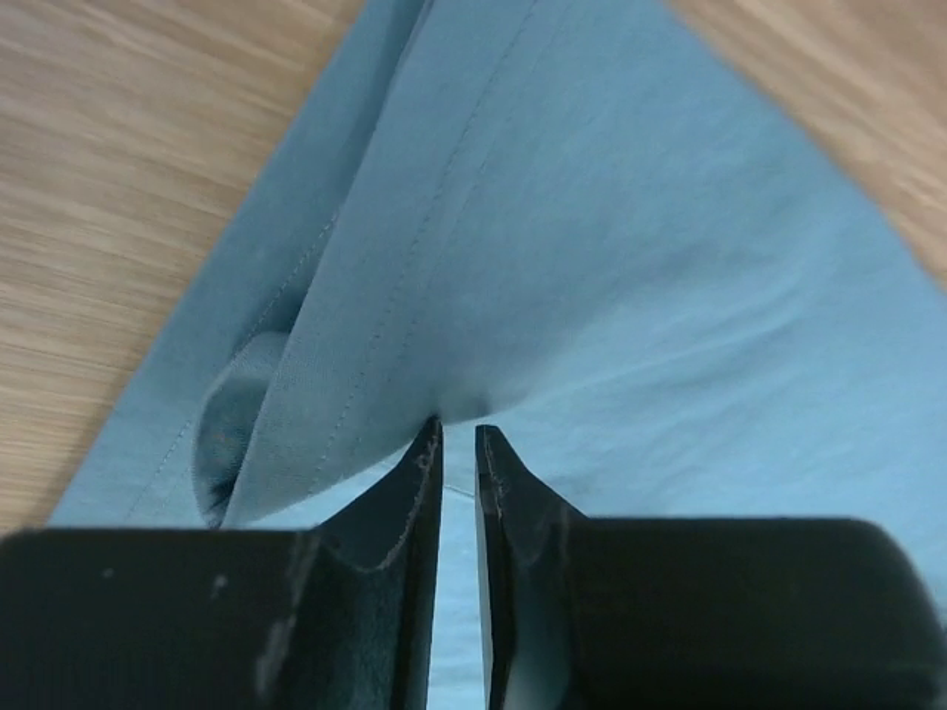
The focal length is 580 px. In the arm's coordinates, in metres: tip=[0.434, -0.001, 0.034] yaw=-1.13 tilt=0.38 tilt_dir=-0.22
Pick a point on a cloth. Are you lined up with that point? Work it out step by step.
Cloth: pixel (527, 218)
Where the gripper would land: (450, 398)
Gap right in the image ≈ 0.020 m
Gap up in the image ≈ 0.050 m
Image right, in the arm's axes = (cos(yaw), sin(yaw)) = (cos(-1.13), sin(-1.13)) = (0.427, -0.904)
Image up, in the arm's axes = (-sin(yaw), cos(yaw)) = (0.904, 0.427)
Move = gap right · image right + gap up · image up = 0.020 · (0.427, -0.904) + 0.050 · (0.904, 0.427) = (0.054, 0.003) m
Goal = tip + move = (0.434, -0.001) + (0.054, 0.003) = (0.488, 0.002) m
Length of the move = √(0.054² + 0.003²) = 0.054 m
Lined up (within 0.02 m)? 0.054 ≥ 0.02, so no
